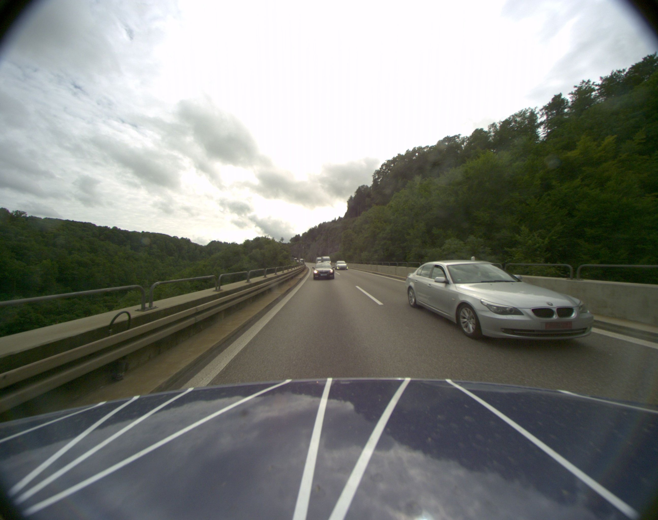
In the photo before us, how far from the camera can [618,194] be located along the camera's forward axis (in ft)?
61.7

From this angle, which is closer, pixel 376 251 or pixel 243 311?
pixel 243 311

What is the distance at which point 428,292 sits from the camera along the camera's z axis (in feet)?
19.9

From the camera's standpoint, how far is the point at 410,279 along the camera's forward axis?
7.17m

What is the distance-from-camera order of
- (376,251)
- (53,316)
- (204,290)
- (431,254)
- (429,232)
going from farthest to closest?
1. (204,290)
2. (376,251)
3. (429,232)
4. (431,254)
5. (53,316)

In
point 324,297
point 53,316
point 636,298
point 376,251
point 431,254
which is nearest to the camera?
point 53,316

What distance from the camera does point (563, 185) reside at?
2311 cm

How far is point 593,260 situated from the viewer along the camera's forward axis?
681 inches

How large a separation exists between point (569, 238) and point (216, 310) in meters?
26.9

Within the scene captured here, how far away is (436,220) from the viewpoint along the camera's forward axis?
28660 millimetres

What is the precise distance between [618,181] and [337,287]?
24808mm

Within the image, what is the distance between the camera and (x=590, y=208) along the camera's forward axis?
1834cm

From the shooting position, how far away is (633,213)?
17.0 metres

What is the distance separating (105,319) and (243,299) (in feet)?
282

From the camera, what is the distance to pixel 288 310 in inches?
313

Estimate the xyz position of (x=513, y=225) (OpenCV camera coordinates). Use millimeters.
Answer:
(16148, -3272, 20371)

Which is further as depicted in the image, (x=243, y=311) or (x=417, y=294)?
(x=243, y=311)

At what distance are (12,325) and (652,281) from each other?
96.2ft

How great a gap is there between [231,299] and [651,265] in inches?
1034

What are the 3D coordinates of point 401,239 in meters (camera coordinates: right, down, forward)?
(10.40, -3.35, 33.67)

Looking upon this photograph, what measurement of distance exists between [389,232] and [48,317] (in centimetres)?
3659

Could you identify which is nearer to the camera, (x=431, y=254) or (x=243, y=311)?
(x=243, y=311)

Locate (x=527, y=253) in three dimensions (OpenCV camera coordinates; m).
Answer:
(14.02, -0.68, 16.46)
